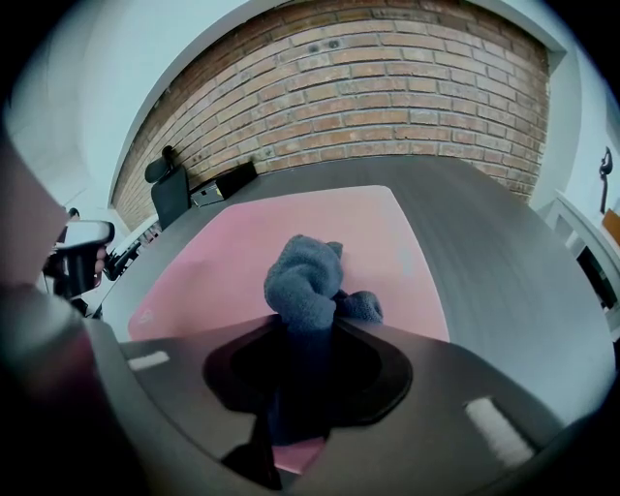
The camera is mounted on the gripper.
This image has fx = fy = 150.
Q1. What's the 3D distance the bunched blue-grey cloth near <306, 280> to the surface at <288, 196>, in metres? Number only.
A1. 0.291

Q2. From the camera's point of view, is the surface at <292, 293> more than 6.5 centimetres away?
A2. yes

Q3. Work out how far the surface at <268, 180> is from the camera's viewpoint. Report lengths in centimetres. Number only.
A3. 53.4

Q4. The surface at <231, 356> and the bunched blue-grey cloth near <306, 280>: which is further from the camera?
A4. bunched blue-grey cloth near <306, 280>

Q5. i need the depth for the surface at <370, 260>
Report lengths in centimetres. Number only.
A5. 15.3

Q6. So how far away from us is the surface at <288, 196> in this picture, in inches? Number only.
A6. 13.8

